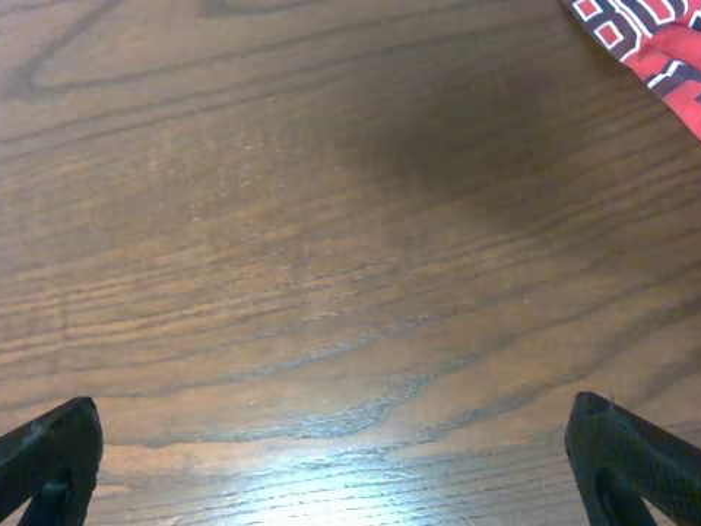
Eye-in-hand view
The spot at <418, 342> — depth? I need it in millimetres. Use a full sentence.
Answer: The range from the camera to the spot at <418, 342> is 225 millimeters.
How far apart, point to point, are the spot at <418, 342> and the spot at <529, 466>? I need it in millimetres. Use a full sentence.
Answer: The straight-line distance between the spot at <418, 342> and the spot at <529, 466> is 71 millimeters.
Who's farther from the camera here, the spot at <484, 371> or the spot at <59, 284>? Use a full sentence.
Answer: Between the spot at <484, 371> and the spot at <59, 284>, the one lying at greater depth is the spot at <59, 284>.
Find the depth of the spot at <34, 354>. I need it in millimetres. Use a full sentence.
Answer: The camera's distance to the spot at <34, 354> comes out to 261 millimeters.
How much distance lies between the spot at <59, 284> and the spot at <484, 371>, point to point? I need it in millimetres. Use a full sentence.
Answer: The segment joining the spot at <59, 284> and the spot at <484, 371> has a length of 235 millimeters.
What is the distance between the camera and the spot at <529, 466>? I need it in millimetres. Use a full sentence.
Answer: The spot at <529, 466> appears at a camera distance of 210 millimeters.
